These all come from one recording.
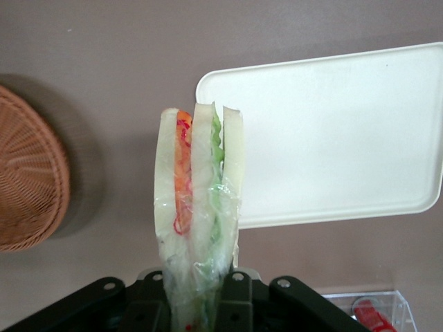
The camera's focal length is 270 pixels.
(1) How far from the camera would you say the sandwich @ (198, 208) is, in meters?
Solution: Looking through the camera, the sandwich @ (198, 208) is about 0.139 m away.
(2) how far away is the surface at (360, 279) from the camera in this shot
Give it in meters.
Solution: The surface at (360, 279) is at a depth of 0.514 m.
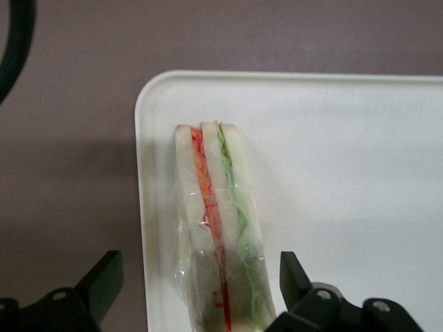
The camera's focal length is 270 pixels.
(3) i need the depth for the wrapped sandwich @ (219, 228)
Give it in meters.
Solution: The distance from the camera to the wrapped sandwich @ (219, 228) is 0.163 m.
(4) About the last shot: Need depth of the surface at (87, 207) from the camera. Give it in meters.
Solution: Seen from the camera, the surface at (87, 207) lies at a depth of 0.233 m.
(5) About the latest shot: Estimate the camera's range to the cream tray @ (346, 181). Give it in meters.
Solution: Looking through the camera, the cream tray @ (346, 181) is about 0.233 m away.
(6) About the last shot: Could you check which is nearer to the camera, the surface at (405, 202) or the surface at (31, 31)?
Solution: Checking the surface at (405, 202) against the surface at (31, 31), the one with less depth is the surface at (31, 31).
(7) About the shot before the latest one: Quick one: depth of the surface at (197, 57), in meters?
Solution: The surface at (197, 57) has a depth from the camera of 0.397 m.
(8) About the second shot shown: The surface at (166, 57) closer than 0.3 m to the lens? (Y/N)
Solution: Y
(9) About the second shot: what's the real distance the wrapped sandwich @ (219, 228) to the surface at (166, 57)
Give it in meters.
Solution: Straight-line distance, the wrapped sandwich @ (219, 228) to the surface at (166, 57): 0.137 m.
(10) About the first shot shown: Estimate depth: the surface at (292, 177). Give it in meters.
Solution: The surface at (292, 177) has a depth from the camera of 0.450 m.
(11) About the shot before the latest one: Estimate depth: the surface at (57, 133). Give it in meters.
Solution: The camera is separated from the surface at (57, 133) by 0.441 m.
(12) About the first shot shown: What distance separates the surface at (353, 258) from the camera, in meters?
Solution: The photo places the surface at (353, 258) at a depth of 0.500 m.
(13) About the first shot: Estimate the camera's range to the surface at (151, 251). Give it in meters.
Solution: Along the camera's viewing axis, the surface at (151, 251) is 0.512 m out.
